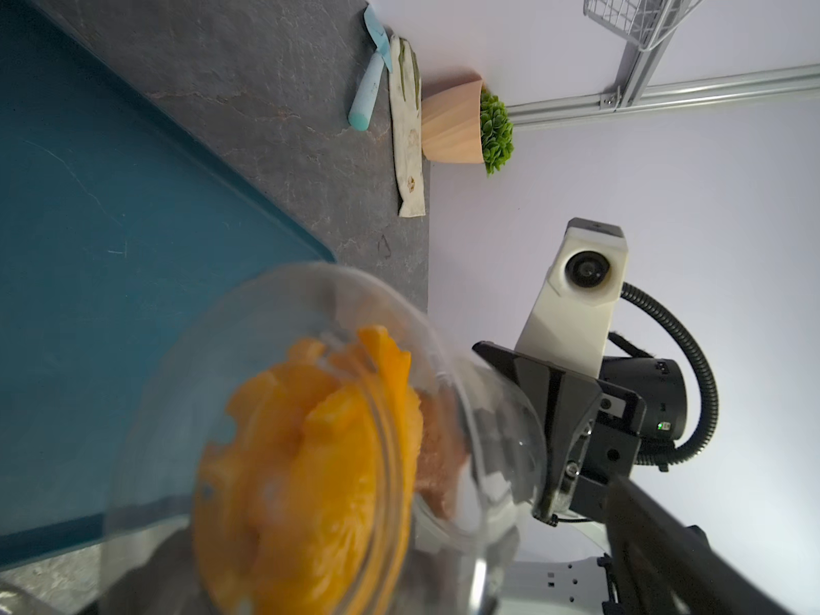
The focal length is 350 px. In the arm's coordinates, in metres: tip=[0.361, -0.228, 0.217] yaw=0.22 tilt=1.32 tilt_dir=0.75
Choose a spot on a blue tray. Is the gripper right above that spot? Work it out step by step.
Blue tray: at (94, 225)
Going straight down, the gripper lands at: (3, 434)
Offset right in the picture ≈ 0.027 m
Offset up in the picture ≈ 0.092 m
Picture right, in the arm's axes = (cos(yaw), sin(yaw)) = (cos(0.22), sin(0.22)) = (0.976, 0.218)
Picture up, in the arm's axes = (-sin(yaw), cos(yaw)) = (-0.218, 0.976)
Move = offset right × picture right + offset up × picture up = 0.027 × (0.976, 0.218) + 0.092 × (-0.218, 0.976) = (0.006, 0.096) m
Target = tip + move = (0.361, -0.228) + (0.006, 0.096) = (0.367, -0.132) m
Length of the move = √(0.006² + 0.096²) = 0.096 m
Lined up (within 0.02 m)? 0.096 ≥ 0.02, so no
